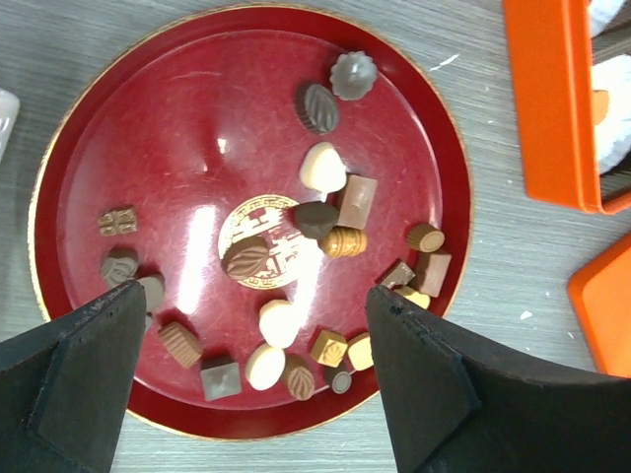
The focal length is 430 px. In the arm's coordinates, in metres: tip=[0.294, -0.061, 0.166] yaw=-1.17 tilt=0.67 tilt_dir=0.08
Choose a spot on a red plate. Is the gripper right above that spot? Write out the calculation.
Red plate: at (181, 142)
Going straight down, the gripper lands at: (203, 214)
Error right in the image ≈ -0.012 m
Error up in the image ≈ 0.049 m
Image right, in the arm's axes = (cos(yaw), sin(yaw)) = (cos(-1.17), sin(-1.17)) = (0.390, -0.921)
Image up, in the arm's axes = (-sin(yaw), cos(yaw)) = (0.921, 0.390)
Move = error right * image right + error up * image up = -0.012 * (0.390, -0.921) + 0.049 * (0.921, 0.390) = (0.040, 0.030) m
New position = tip + move = (0.294, -0.061) + (0.040, 0.030) = (0.334, -0.031) m
Distance to move = sqrt(0.040^2 + 0.030^2) = 0.050 m
Lined up (within 0.02 m)? 0.050 >= 0.02, so no
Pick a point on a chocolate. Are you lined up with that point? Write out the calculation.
Chocolate: at (355, 201)
Going straight down, the gripper lands at: (203, 214)
Error right in the image ≈ 0.103 m
Error up in the image ≈ 0.008 m
Image right, in the arm's axes = (cos(yaw), sin(yaw)) = (cos(-1.17), sin(-1.17)) = (0.390, -0.921)
Image up, in the arm's axes = (-sin(yaw), cos(yaw)) = (0.921, 0.390)
Move = error right * image right + error up * image up = 0.103 * (0.390, -0.921) + 0.008 * (0.921, 0.390) = (0.048, -0.092) m
New position = tip + move = (0.294, -0.061) + (0.048, -0.092) = (0.342, -0.153) m
Distance to move = sqrt(0.048^2 + (-0.092)^2) = 0.104 m
Lined up (within 0.02 m)? 0.104 >= 0.02, so no
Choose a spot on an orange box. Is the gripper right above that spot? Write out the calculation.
Orange box: at (547, 25)
Going straight down, the gripper lands at: (203, 214)
Error right in the image ≈ 0.220 m
Error up in the image ≈ 0.123 m
Image right, in the arm's axes = (cos(yaw), sin(yaw)) = (cos(-1.17), sin(-1.17)) = (0.390, -0.921)
Image up, in the arm's axes = (-sin(yaw), cos(yaw)) = (0.921, 0.390)
Move = error right * image right + error up * image up = 0.220 * (0.390, -0.921) + 0.123 * (0.921, 0.390) = (0.199, -0.155) m
New position = tip + move = (0.294, -0.061) + (0.199, -0.155) = (0.493, -0.216) m
Distance to move = sqrt(0.199^2 + (-0.155)^2) = 0.252 m
Lined up (within 0.02 m)? 0.252 >= 0.02, so no
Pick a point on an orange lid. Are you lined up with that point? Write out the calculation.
Orange lid: at (625, 286)
Going straight down, the gripper lands at: (203, 214)
Error right in the image ≈ 0.397 m
Error up in the image ≈ -0.086 m
Image right, in the arm's axes = (cos(yaw), sin(yaw)) = (cos(-1.17), sin(-1.17)) = (0.390, -0.921)
Image up, in the arm's axes = (-sin(yaw), cos(yaw)) = (0.921, 0.390)
Move = error right * image right + error up * image up = 0.397 * (0.390, -0.921) + (-0.086) * (0.921, 0.390) = (0.076, -0.399) m
New position = tip + move = (0.294, -0.061) + (0.076, -0.399) = (0.370, -0.460) m
Distance to move = sqrt(0.076^2 + (-0.399)^2) = 0.406 m
Lined up (within 0.02 m)? 0.406 >= 0.02, so no
